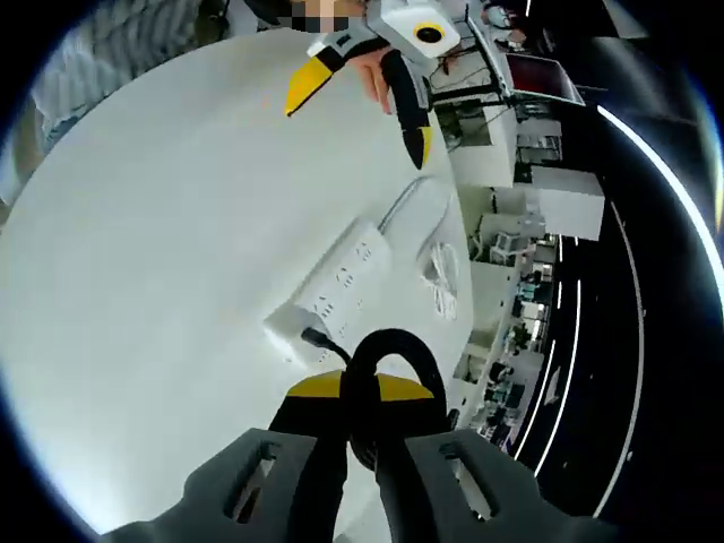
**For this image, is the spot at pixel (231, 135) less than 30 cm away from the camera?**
yes

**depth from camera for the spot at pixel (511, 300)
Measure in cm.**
The camera is 297.0 cm from the spot at pixel (511, 300).

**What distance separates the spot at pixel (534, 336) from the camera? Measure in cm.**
Maybe 448.2 cm.

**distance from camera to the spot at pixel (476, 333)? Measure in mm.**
2746 mm, roughly.

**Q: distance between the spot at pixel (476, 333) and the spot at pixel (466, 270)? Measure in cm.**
237.9 cm or so.

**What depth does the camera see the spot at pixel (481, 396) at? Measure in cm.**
235.4 cm.

